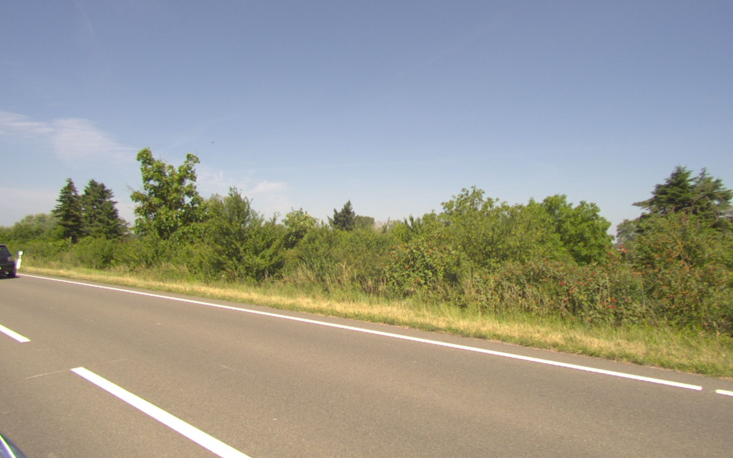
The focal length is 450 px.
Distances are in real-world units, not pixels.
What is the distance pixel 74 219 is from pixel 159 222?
6058 centimetres

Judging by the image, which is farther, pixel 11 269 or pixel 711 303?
pixel 11 269

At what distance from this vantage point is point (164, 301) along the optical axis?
10.7 m

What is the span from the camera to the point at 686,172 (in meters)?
37.3

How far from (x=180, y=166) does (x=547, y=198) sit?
37.0m

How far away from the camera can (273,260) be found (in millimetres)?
14692

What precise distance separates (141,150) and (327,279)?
15.1 m

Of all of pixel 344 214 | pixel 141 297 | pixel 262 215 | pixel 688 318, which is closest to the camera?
pixel 688 318

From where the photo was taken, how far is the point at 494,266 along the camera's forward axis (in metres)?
12.2

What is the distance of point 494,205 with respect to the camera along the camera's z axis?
39830 mm

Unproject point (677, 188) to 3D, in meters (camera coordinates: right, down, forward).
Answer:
(25.42, -3.24, 36.56)

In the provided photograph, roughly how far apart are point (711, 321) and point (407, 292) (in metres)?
5.96

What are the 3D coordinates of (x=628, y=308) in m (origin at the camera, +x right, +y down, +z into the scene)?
(5.09, 1.50, 8.67)

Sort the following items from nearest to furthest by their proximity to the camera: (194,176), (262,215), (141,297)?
(141,297)
(262,215)
(194,176)

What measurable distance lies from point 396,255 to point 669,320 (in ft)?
24.2

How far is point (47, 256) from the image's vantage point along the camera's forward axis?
32.2 meters

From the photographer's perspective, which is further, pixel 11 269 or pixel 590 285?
pixel 11 269

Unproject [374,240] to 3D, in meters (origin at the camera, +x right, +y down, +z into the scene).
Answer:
(0.25, 0.37, 14.59)

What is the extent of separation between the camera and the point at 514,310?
898 cm

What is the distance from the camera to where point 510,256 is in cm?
1268

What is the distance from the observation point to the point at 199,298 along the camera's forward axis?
11.0 meters

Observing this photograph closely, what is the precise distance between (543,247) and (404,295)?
4.46 m

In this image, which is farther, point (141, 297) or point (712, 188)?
point (712, 188)
